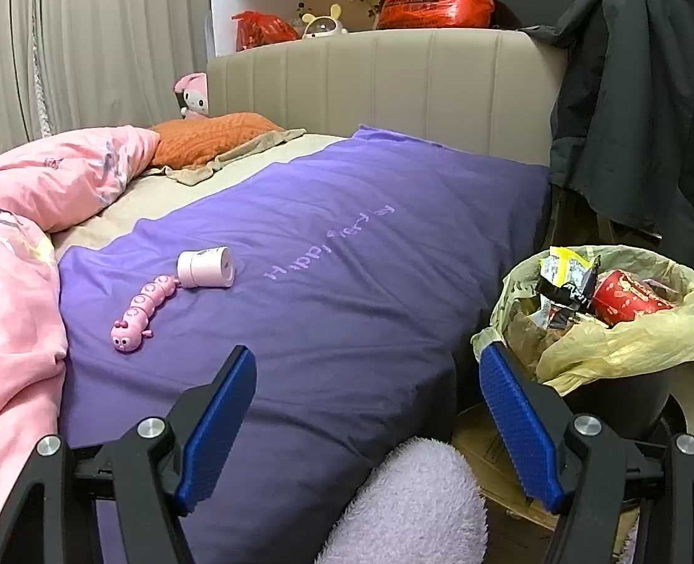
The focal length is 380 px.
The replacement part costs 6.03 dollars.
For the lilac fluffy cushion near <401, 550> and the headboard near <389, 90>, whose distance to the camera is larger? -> headboard
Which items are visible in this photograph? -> The items in view include a bed with a purple cover, a pink caterpillar toy, a pale cylindrical container, a pink quilt, an orange pillow, a dark garment and a lined bin holding rubbish.
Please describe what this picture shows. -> The picture shows a two-fingered gripper facing a bed with a purple cover, on which a pink segmented toy and a pale cylindrical container lie, with a full rubbish bin standing to the right.
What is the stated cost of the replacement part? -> The stated cost of the replacement part is 6.03 dollars.
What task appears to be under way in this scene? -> Picking up items from a bed
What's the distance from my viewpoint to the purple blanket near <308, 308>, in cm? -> 42.5
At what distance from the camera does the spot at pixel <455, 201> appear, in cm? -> 61.9
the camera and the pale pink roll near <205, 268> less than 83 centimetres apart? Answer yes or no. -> Yes.
